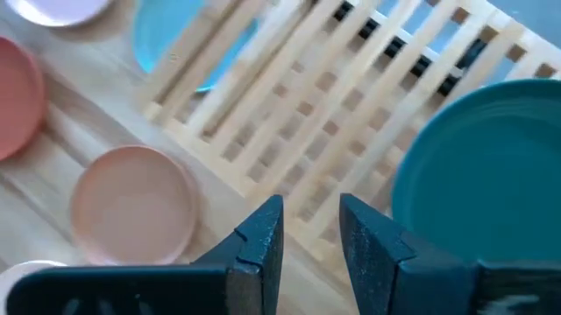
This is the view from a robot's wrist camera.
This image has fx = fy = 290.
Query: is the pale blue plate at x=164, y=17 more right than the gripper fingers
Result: nope
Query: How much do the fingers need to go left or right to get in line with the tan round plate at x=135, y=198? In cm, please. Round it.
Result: left 23 centimetres
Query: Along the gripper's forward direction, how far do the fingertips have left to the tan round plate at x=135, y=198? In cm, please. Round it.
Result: 28 centimetres
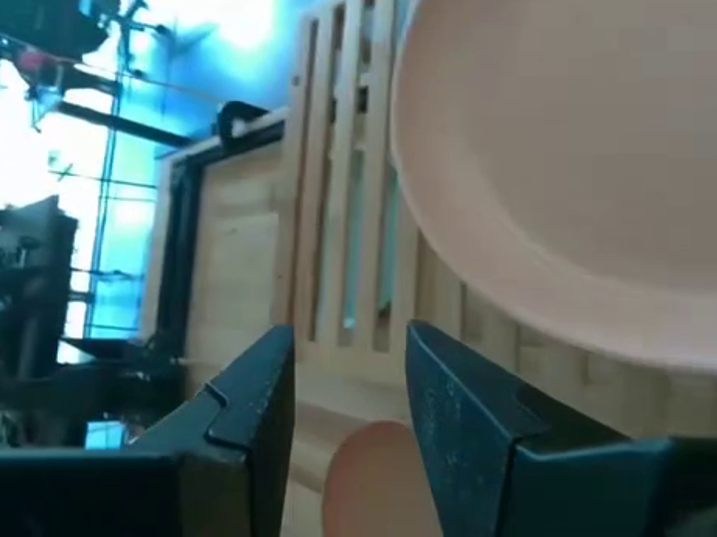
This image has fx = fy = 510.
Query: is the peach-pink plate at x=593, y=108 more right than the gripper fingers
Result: yep
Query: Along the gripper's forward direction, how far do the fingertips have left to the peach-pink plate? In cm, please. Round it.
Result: 11 centimetres
